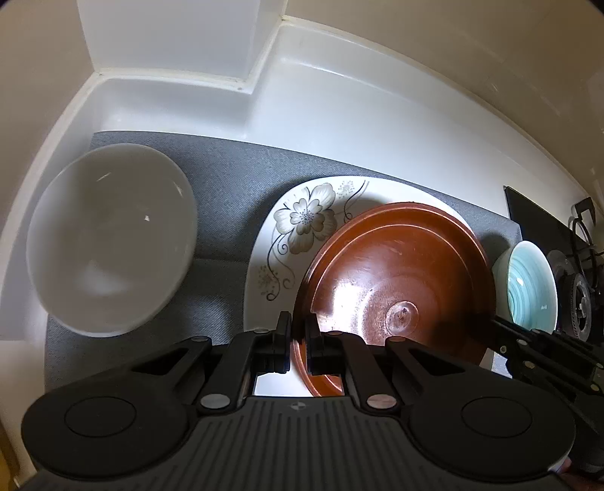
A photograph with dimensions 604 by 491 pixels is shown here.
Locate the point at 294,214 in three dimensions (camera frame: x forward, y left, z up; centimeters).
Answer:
(19.2, 0.3, 2.5)

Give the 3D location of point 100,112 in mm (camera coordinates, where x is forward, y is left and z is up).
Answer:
(187, 179, 126)

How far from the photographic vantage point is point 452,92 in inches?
11.42

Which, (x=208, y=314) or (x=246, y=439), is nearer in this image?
(x=246, y=439)

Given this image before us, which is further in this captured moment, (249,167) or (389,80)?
(389,80)

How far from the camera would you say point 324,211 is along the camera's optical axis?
20.5 centimetres

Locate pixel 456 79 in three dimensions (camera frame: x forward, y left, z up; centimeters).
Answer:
(27.8, -20.6, 22.5)

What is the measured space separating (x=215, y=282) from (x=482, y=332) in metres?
0.189

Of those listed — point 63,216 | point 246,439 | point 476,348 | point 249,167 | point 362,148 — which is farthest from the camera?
point 362,148

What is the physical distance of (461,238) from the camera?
0.536 feet

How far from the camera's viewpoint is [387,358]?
90 mm

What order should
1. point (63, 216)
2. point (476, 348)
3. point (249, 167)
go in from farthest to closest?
point (249, 167)
point (476, 348)
point (63, 216)

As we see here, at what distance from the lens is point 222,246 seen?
0.651 feet

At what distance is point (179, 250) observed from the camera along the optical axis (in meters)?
0.141

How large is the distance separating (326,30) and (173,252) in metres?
0.291

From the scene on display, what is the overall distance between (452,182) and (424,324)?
0.202 m

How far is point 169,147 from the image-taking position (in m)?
0.206

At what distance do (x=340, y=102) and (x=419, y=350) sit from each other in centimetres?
28.1

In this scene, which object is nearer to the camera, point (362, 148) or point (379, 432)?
point (379, 432)

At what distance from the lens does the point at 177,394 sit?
0.062m

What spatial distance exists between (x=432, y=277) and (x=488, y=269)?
4.5cm

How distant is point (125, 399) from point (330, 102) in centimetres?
31.2

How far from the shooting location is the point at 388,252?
0.162 m
